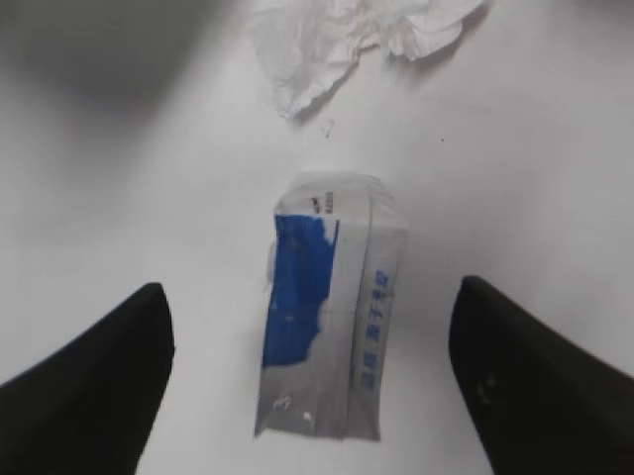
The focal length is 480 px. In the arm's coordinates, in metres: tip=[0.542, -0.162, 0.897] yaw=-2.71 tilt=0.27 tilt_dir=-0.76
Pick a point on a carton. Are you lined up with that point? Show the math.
Carton: at (327, 313)
Spot straight below the gripper: (318, 303)
Gap right in the image: about 0.002 m
Gap up in the image: about -0.003 m
Image right, in the arm's axes = (cos(yaw), sin(yaw)) = (cos(-2.71), sin(-2.71)) = (-0.908, -0.418)
Image up, in the arm's axes = (-sin(yaw), cos(yaw)) = (0.418, -0.908)
Move = gap right * image right + gap up * image up = 0.002 * (-0.908, -0.418) + (-0.003) * (0.418, -0.908) = (-0.003, 0.002) m
Target = tip + move = (0.542, -0.162) + (-0.003, 0.002) = (0.539, -0.160) m
Distance to move = sqrt((-0.003)^2 + 0.002^2) = 0.004 m
Lined up (within 0.02 m)? 0.004 < 0.02, so yes
